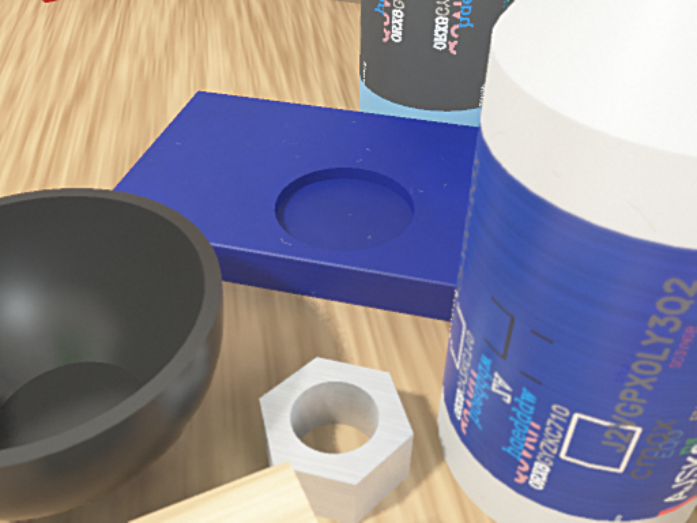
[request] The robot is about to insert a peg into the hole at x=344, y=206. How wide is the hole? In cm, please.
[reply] 4.5
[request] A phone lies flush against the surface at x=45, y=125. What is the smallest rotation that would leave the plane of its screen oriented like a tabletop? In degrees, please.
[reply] 0
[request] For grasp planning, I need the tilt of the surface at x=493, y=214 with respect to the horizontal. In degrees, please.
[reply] 90
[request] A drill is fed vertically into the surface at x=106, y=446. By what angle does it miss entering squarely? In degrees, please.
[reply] 88
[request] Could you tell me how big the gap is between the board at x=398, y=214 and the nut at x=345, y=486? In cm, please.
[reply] 3.8
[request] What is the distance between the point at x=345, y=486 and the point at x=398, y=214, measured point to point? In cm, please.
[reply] 10.5
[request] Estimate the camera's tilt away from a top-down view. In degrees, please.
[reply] 49
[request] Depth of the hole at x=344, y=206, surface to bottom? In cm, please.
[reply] 0.5
